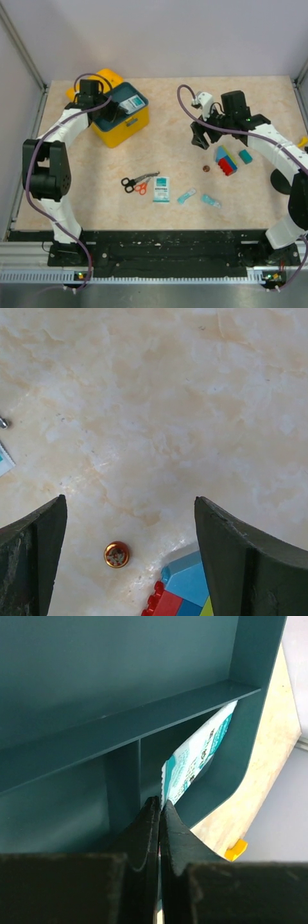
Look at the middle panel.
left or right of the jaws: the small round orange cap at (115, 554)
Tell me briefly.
That's left.
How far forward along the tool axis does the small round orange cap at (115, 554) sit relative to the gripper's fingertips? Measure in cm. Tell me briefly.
The small round orange cap at (115, 554) is 3 cm ahead.
